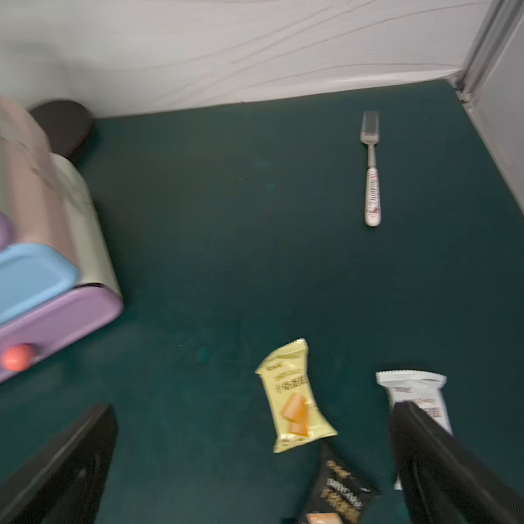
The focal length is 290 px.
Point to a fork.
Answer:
column 372, row 172
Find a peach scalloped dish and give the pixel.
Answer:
I don't see the peach scalloped dish anywhere in the frame.
